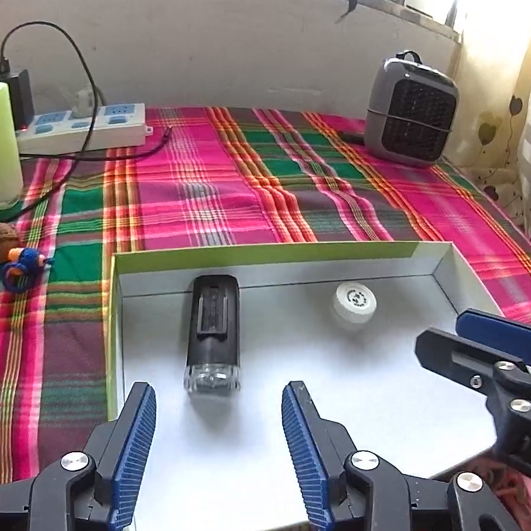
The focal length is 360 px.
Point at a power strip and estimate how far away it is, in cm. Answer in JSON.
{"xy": [83, 127], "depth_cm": 32.8}
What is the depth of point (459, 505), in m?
0.053
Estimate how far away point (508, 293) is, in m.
0.255
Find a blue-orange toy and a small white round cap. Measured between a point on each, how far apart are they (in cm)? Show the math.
Blue-orange toy: at (24, 265), depth ≈ 20.6 cm
Small white round cap: at (355, 305), depth ≈ 20.1 cm
Offset across the image ≈ 20.4 cm
Depth offset = 20.6 - 20.1 = 0.5 cm
Distance = sqrt(offset across the image^2 + depth offset^2) = sqrt(20.4^2 + 0.5^2) = 20.4 cm
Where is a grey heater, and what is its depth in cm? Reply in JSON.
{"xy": [412, 112], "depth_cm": 34.0}
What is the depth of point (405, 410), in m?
0.177
